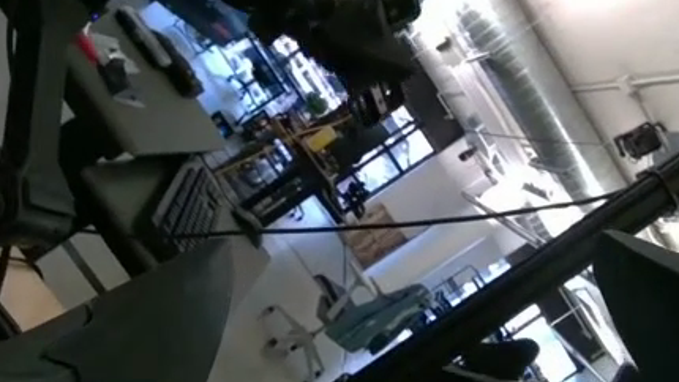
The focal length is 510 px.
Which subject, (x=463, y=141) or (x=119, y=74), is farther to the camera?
(x=463, y=141)

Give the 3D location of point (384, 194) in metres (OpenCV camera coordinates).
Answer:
(0.444, 0.034, 4.986)

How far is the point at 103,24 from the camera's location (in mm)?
1005

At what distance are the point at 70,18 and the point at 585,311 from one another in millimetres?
5234

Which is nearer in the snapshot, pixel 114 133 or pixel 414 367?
pixel 414 367

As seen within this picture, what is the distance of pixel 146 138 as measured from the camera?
2.947ft

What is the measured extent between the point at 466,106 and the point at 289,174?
229.4 cm

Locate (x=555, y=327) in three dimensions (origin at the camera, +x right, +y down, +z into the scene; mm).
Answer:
(2074, 1310, 4875)

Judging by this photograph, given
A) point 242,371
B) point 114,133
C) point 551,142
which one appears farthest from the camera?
point 551,142

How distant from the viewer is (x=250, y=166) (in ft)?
12.574

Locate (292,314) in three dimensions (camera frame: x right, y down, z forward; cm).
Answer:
(-38.4, 103.4, 437.4)

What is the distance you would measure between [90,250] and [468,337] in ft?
7.844

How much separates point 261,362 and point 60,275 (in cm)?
158.9

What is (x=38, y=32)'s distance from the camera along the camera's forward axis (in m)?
0.563

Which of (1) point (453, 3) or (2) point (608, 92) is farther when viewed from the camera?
(1) point (453, 3)

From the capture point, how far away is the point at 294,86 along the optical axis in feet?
15.464

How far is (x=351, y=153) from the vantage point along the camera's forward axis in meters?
3.559

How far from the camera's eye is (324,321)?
371.4 cm

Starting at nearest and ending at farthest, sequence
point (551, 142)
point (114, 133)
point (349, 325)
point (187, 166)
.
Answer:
point (114, 133), point (187, 166), point (349, 325), point (551, 142)

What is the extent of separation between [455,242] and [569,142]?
1.417 metres

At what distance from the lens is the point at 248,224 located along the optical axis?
4.491 feet

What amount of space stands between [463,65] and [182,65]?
13.386 feet

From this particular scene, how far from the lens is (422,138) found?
507.7cm
